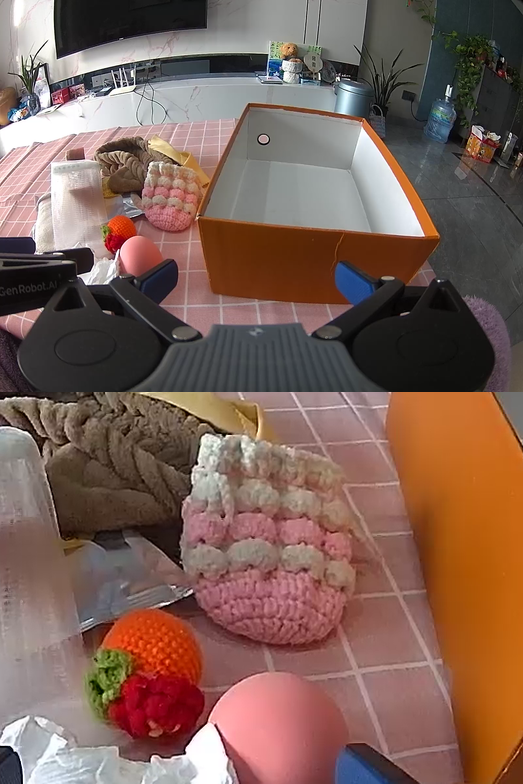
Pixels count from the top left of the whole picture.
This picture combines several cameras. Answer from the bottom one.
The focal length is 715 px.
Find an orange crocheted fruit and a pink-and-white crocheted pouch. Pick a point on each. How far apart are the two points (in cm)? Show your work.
Orange crocheted fruit: at (154, 646), depth ~ 28.0 cm
Pink-and-white crocheted pouch: at (266, 553), depth ~ 31.6 cm
Offset in the image plane ~ 6.2 cm
Depth offset = 31.6 - 28.0 = 3.6 cm
Total distance = sqrt(offset in the image plane**2 + depth offset**2) = sqrt(6.2**2 + 3.6**2) = 7.2 cm
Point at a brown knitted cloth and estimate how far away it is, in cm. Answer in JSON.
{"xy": [99, 429], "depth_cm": 35.5}
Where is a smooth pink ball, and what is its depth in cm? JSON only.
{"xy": [277, 744], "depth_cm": 24.1}
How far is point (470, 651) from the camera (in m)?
0.287
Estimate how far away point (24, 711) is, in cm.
28.1
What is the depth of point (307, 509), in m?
0.327
